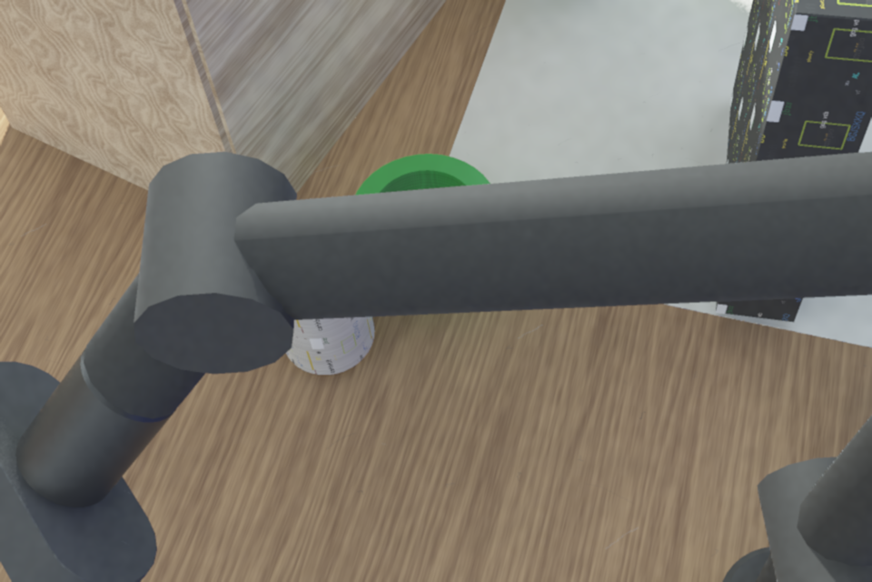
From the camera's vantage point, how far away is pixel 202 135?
0.79 meters

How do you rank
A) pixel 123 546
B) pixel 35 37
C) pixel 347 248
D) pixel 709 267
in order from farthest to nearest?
pixel 35 37, pixel 123 546, pixel 347 248, pixel 709 267

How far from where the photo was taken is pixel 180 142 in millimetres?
817

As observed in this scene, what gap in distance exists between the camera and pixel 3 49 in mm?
850

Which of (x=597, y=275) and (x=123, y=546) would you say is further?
(x=123, y=546)

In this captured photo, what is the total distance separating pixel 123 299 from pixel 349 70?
47.3cm

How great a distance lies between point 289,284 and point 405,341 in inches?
15.95

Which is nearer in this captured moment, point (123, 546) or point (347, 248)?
point (347, 248)

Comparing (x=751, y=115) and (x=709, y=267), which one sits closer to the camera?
(x=709, y=267)

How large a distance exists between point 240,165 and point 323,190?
0.46m

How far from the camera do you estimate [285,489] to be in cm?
76.9

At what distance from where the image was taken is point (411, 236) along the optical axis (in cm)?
40.3

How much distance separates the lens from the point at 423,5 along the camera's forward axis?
3.187ft

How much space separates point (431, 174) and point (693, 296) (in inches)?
18.97

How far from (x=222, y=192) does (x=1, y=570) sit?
0.43 metres

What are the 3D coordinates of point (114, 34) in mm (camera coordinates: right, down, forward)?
(-207, -166, 744)

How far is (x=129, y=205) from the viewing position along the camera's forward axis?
2.975 feet

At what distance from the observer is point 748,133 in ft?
2.42

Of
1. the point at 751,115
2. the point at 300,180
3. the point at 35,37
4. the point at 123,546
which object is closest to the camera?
the point at 123,546

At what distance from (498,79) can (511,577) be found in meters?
0.42

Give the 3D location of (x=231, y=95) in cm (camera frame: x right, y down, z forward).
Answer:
(-13.6, -13.0, 76.4)

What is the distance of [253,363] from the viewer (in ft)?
1.50

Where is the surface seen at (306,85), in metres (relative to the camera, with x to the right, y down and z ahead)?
(-0.095, -0.151, 0.848)
